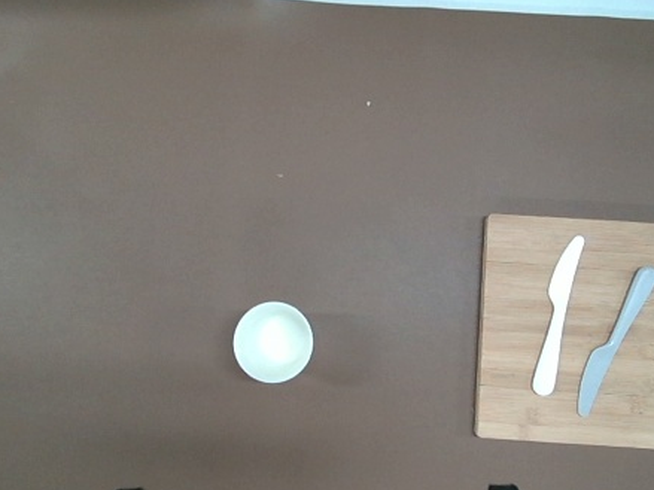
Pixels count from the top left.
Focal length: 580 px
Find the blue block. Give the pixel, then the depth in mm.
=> blue block not visible
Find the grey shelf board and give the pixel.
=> not in frame
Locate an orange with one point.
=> not visible
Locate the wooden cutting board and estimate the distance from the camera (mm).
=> (635, 335), 588mm
